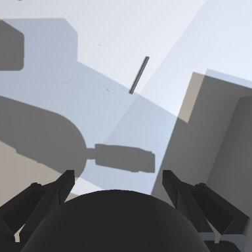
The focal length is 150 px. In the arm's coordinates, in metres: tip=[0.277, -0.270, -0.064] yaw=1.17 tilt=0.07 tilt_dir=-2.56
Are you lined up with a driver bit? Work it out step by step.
Driver bit: pixel (139, 75)
Where the gripper would land: (119, 168)
Error right in the picture ≈ 0.020 m
Error up in the picture ≈ 0.096 m
Picture right, in the arm's axes = (cos(yaw), sin(yaw)) = (cos(1.17), sin(1.17)) = (0.390, 0.921)
Picture up, in the arm's axes = (-sin(yaw), cos(yaw)) = (-0.921, 0.390)
Move = error right · picture right + error up · picture up = 0.020 · (0.390, 0.921) + 0.096 · (-0.921, 0.390) = (-0.081, 0.056) m
Target = tip + move = (0.277, -0.270) + (-0.081, 0.056) = (0.196, -0.214) m
Length of the move = √((-0.081)² + 0.056²) = 0.098 m
Lined up (within 0.02 m)? 0.098 ≥ 0.02, so no
